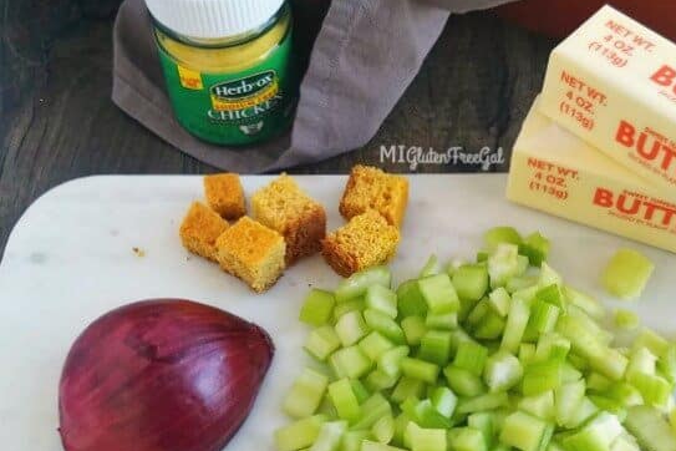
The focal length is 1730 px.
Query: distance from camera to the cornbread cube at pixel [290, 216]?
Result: approx. 614 mm
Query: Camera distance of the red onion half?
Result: approx. 570 mm
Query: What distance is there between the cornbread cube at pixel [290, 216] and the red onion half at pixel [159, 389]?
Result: approx. 84 mm
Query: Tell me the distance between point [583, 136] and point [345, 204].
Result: approx. 89 mm
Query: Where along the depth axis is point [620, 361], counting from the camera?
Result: approx. 587 mm
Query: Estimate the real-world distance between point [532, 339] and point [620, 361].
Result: approx. 31 mm
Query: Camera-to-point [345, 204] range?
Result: approx. 627 mm
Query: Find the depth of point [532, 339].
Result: approx. 592 mm
